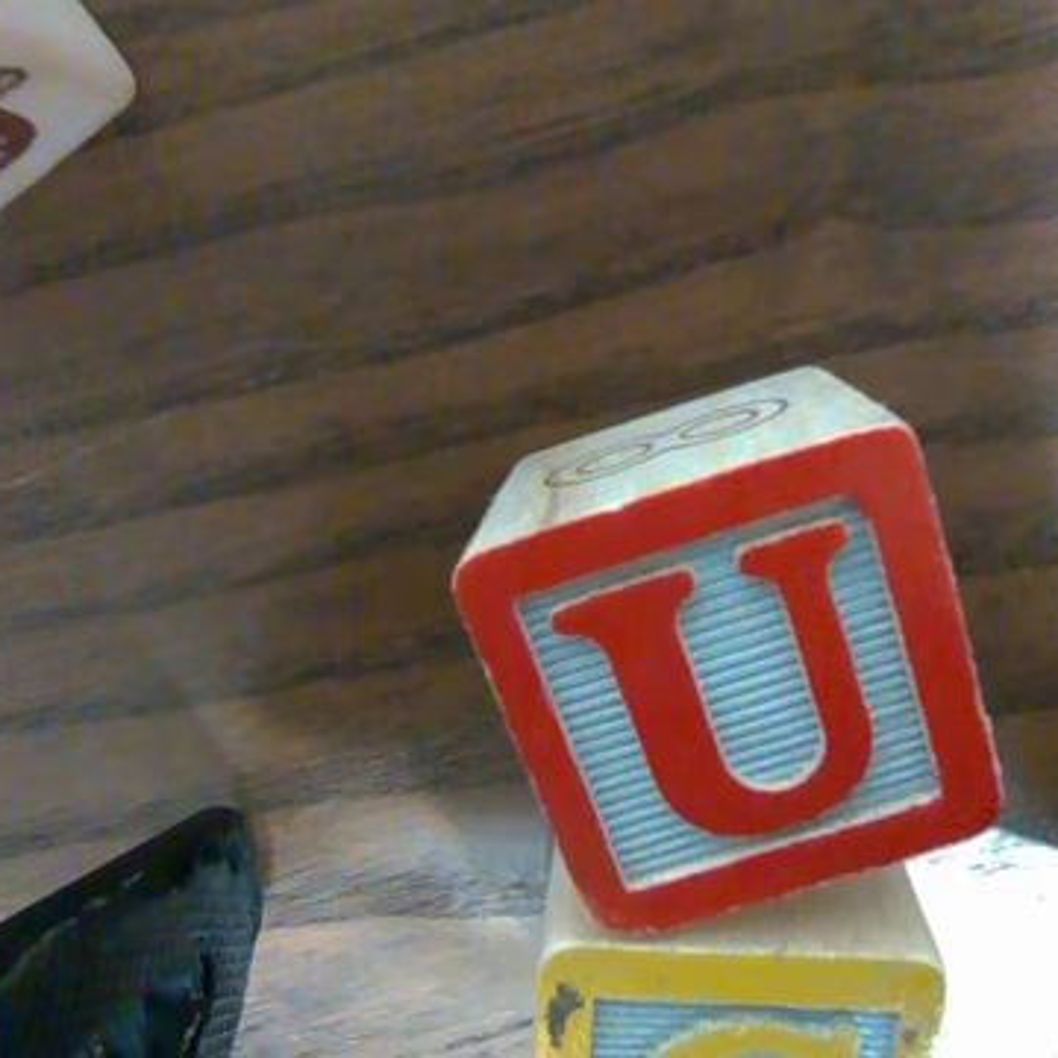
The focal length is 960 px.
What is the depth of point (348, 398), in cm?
8.6
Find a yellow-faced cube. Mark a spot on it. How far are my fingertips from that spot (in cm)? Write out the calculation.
Where the fingertips would meet: pixel (666, 869), depth ≈ 9.5 cm
Yellow-faced cube: pixel (745, 1000), depth ≈ 6.8 cm
Forward = object depth − fingertip depth = 6.8 − 9.5 = -2.7 cm
Right of the fingertips ≈ 0.6 cm
Down from the fingertips ≈ 0.0 cm
Total distance = √(forward² + right² + down²) = √((-2.7)² + 0.6² + 0.0²) = 2.8 cm
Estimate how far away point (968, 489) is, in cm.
9.0
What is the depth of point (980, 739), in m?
0.063
